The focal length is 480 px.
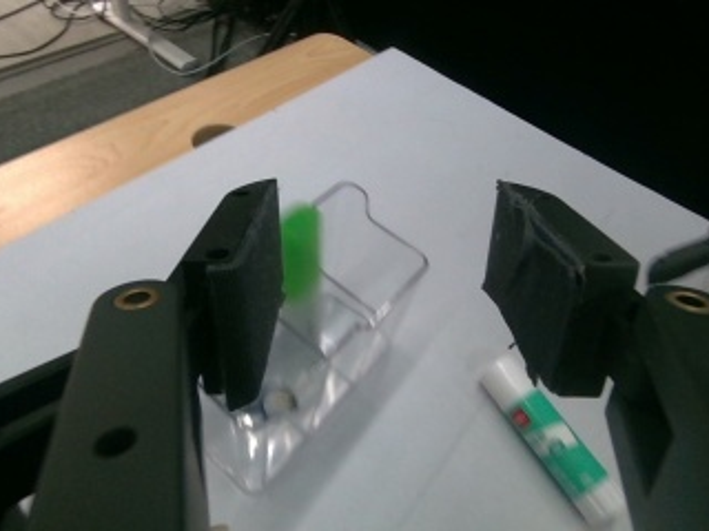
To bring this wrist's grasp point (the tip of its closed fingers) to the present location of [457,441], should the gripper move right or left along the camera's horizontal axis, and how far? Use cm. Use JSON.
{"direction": "right", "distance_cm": 5.5}

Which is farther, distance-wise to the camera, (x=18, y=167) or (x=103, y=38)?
(x=103, y=38)

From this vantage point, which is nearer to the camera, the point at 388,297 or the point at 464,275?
the point at 388,297

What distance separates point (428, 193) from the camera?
41.2cm

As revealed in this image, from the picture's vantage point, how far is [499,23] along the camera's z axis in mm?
989

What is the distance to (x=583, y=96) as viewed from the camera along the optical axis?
94.7cm

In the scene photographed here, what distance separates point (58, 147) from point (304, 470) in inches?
13.38

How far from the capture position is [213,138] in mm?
443

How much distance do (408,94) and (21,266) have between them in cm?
38.5

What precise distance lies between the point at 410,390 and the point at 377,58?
401 millimetres

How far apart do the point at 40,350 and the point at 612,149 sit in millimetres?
1021

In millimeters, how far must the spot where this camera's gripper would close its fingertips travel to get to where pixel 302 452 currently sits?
191

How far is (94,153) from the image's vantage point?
0.41m

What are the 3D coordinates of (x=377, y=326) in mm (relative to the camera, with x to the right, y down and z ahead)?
(11, 29, 226)

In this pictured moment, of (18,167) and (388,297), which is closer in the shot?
(388,297)

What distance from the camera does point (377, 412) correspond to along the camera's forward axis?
0.28m

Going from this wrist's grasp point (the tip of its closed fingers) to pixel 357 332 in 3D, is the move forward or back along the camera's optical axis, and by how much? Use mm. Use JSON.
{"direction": "forward", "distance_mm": 91}

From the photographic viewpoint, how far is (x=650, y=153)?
0.92 meters

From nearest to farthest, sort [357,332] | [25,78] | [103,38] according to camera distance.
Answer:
[357,332], [25,78], [103,38]

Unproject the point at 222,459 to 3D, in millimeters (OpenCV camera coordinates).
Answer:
(-69, 102, 252)

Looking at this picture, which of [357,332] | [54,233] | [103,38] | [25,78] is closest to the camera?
[357,332]

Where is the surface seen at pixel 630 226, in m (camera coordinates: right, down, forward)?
(0.249, -0.035, 0.431)

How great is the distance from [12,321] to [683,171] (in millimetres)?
1049

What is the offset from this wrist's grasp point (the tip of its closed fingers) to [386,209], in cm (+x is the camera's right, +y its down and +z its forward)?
(2.1, -4.1, 28.4)

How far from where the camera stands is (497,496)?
26.4 cm

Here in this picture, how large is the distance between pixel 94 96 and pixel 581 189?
1419mm

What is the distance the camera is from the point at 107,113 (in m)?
1.35
